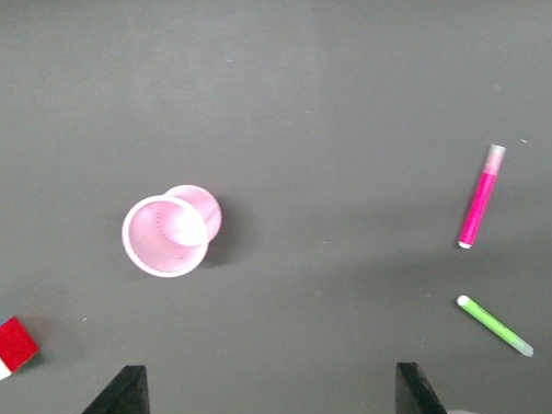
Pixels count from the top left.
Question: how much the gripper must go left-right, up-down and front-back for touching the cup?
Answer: Left 15.8 cm / up 3.1 cm / forward 38.1 cm

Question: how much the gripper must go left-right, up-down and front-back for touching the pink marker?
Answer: Right 23.9 cm / up 8.7 cm / forward 36.8 cm

